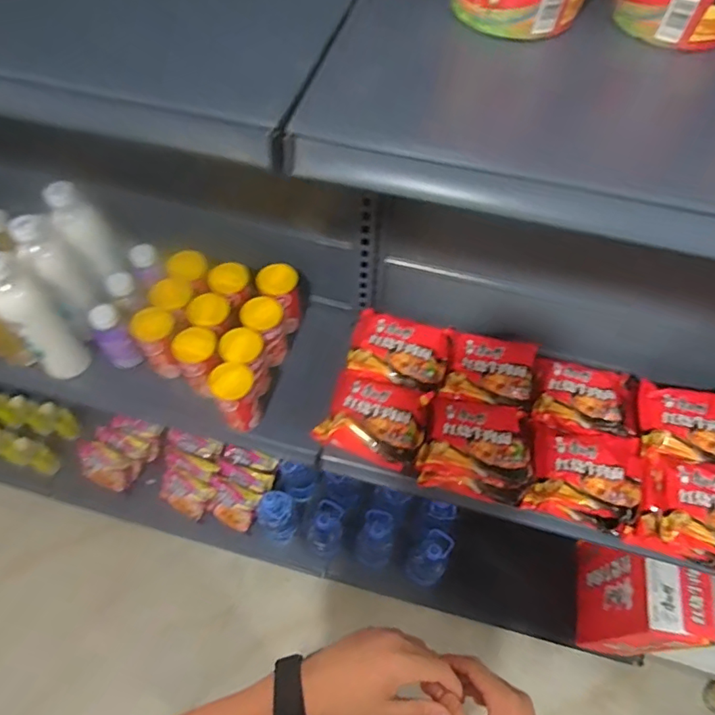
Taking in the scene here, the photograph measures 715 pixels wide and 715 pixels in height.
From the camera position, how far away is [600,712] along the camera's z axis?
4.215 feet

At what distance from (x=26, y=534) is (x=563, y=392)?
1638mm

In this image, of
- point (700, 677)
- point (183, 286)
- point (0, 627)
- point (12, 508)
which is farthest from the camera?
point (12, 508)

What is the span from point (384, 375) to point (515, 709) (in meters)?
0.531

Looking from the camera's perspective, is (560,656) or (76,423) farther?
(76,423)

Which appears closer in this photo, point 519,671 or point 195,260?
point 195,260

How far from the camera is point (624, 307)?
37.97 inches

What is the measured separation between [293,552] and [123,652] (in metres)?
0.534

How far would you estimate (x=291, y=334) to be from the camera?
0.941m

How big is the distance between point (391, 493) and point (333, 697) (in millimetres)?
902

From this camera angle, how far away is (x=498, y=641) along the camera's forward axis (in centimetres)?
137.8

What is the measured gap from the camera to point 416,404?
2.678ft

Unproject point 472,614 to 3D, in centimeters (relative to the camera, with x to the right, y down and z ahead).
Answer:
(32.0, 71.0, 135.1)

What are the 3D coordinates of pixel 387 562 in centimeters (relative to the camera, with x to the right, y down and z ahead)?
(8.4, 56.0, 134.4)

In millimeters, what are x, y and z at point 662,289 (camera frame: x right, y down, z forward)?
(552, -121, 931)

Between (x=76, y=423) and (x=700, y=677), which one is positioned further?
(x=76, y=423)

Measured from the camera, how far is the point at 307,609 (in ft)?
4.478

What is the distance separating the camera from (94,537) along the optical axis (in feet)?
5.196

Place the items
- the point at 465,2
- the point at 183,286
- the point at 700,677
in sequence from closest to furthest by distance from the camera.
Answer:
the point at 465,2, the point at 183,286, the point at 700,677

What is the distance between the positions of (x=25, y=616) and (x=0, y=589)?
0.133 metres

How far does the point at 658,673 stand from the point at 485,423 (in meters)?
1.072

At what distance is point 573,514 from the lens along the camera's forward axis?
0.765 metres

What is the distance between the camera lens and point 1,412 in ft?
5.084
